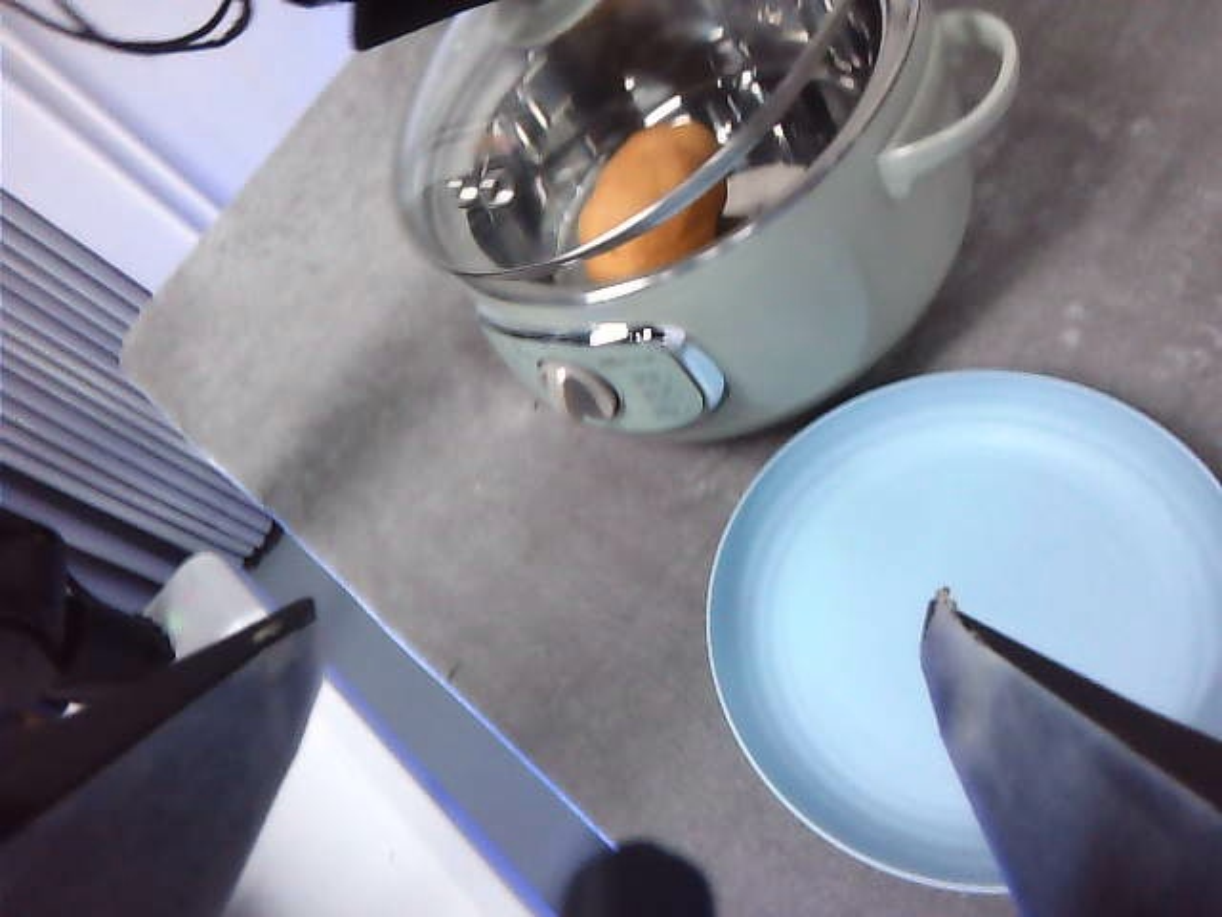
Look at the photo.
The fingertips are 0.248 m off the work surface.
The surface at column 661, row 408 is 0.071 m above the work surface.
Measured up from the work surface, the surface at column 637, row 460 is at 0.000 m.
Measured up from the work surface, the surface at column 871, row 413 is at 0.021 m.
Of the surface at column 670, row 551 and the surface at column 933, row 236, the surface at column 933, row 236 is higher.
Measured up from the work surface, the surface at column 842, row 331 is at 0.060 m.
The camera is 0.363 m above the work surface.
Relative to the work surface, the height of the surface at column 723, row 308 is 0.108 m.
